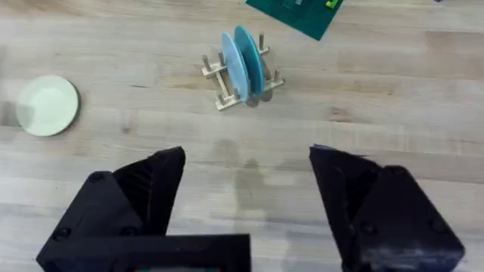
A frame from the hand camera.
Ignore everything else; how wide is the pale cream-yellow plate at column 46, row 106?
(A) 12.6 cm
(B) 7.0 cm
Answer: (A)
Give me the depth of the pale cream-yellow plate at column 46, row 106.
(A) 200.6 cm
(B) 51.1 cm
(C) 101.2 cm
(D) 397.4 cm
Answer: (B)
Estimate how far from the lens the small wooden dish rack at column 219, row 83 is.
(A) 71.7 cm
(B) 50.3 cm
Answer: (B)
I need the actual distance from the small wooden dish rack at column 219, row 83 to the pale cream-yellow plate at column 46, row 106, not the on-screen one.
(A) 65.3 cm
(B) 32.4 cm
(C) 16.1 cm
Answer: (B)
